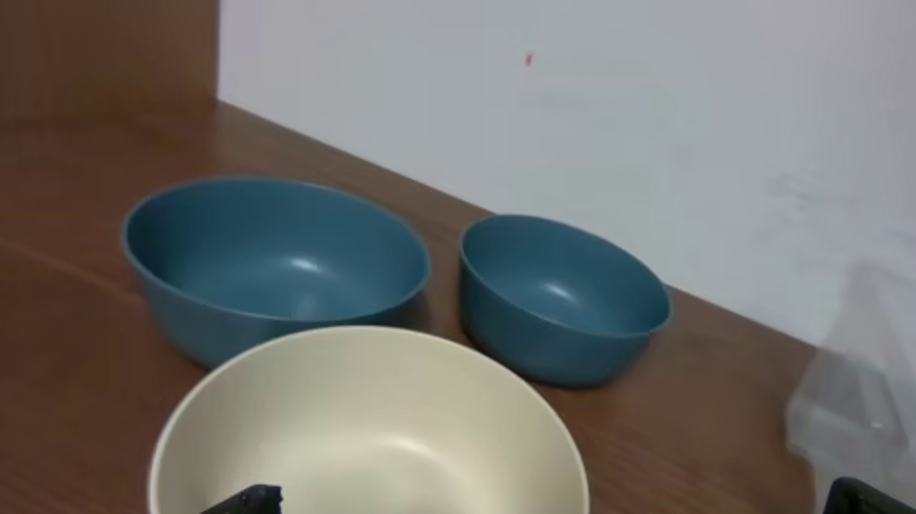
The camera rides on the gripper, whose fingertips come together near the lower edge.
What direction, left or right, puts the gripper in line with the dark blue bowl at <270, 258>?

left

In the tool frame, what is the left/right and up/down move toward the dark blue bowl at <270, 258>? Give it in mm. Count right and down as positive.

-198, 72

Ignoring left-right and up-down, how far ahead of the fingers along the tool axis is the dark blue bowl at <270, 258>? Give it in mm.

314

